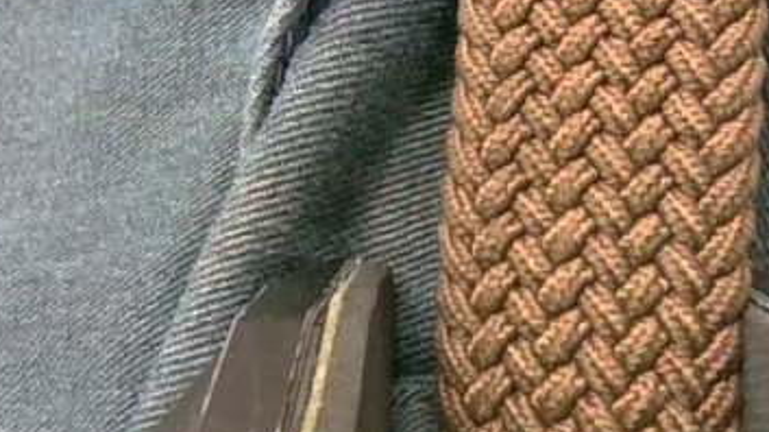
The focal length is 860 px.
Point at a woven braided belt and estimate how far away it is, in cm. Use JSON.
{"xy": [604, 164], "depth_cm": 8.4}
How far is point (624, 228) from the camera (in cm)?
8.3
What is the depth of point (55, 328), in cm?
10.9
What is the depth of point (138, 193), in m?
0.111
